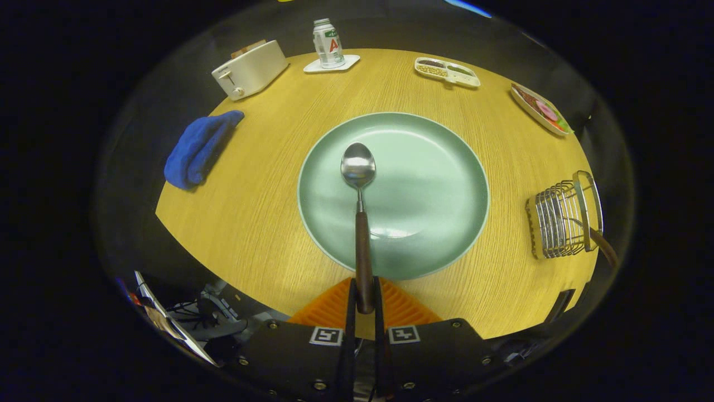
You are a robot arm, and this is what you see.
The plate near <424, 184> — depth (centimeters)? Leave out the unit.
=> 19.6
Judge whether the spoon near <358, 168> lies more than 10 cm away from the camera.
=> yes
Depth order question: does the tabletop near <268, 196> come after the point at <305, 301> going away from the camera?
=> yes
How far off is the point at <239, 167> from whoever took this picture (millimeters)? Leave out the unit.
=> 244
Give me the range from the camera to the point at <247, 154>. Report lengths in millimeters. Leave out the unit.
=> 250
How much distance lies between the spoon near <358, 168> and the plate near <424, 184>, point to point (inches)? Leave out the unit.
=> 3.0
